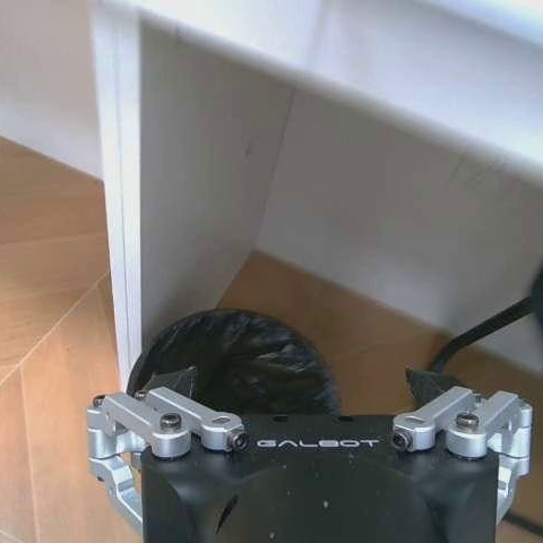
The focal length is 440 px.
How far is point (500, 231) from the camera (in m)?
0.86
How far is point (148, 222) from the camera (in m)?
0.45
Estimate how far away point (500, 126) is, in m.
0.23
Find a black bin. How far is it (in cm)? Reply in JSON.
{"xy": [236, 364], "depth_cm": 66.0}
